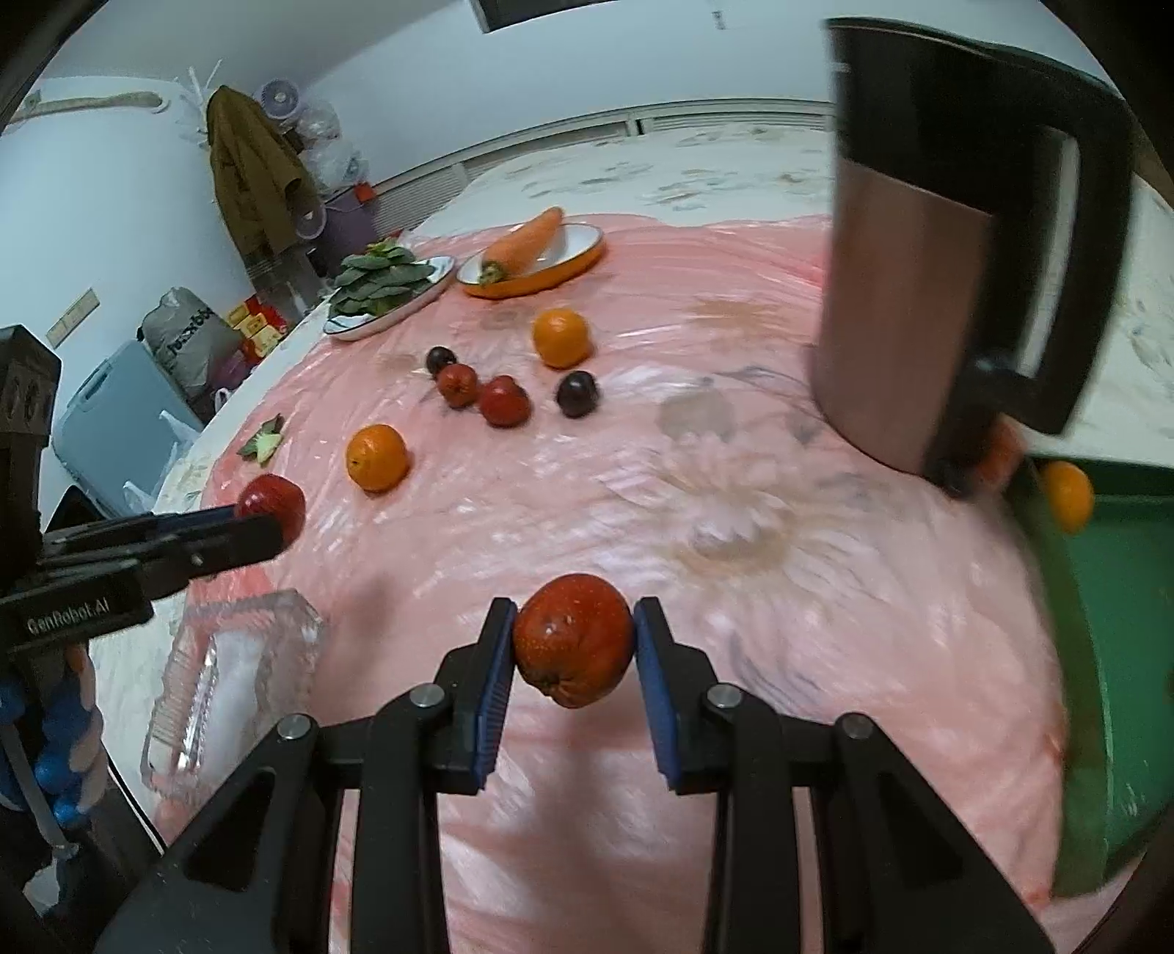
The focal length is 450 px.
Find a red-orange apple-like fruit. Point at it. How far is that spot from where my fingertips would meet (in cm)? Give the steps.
Where the fingertips would meet: at (577, 617), depth: about 12.9 cm
Red-orange apple-like fruit: at (574, 637), depth: about 10.0 cm
Ahead = object depth - fingertip depth = 10.0 - 12.9 = -2.9 cm
Right of the fingertips: about -0.1 cm
Down from the fingertips: about -0.3 cm
Straight-line distance = sqrt(ahead^2 + right^2 + down^2) = sqrt((-2.9)^2 + (-0.1)^2 + (-0.3)^2) = 2.9 cm
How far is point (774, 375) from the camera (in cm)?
26.6
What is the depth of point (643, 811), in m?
0.122
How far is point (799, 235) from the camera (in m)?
0.360
